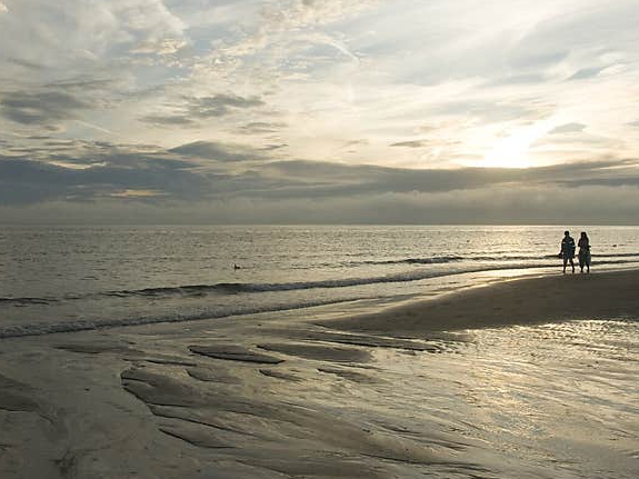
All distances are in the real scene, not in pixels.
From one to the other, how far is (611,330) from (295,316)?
976 centimetres

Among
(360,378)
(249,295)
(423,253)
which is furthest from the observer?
(423,253)

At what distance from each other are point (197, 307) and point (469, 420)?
16328mm

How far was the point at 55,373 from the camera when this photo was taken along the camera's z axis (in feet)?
34.9

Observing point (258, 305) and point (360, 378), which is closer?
point (360, 378)

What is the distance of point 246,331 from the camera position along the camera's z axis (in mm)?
16284

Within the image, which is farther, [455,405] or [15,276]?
[15,276]

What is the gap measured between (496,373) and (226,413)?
540 cm

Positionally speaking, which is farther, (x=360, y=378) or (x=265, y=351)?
(x=265, y=351)

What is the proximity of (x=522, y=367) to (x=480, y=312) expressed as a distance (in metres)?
8.26

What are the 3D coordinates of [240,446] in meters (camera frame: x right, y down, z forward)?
(-0.99, 2.60, 6.69)

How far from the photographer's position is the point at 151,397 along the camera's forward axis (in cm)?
895

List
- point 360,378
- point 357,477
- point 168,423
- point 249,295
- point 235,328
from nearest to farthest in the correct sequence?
point 357,477 < point 168,423 < point 360,378 < point 235,328 < point 249,295

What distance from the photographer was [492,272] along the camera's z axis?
42542mm

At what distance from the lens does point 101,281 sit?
1297 inches

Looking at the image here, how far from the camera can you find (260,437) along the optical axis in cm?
708

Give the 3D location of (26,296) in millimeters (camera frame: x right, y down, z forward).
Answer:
(-14117, 2726, 25004)

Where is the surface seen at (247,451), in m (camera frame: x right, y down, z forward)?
(-0.88, 2.59, 6.50)

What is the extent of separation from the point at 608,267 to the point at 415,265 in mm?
15627

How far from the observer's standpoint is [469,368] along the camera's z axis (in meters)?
11.2

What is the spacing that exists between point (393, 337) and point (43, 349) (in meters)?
9.25

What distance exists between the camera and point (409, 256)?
67.8m

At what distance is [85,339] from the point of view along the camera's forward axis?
14.8 meters
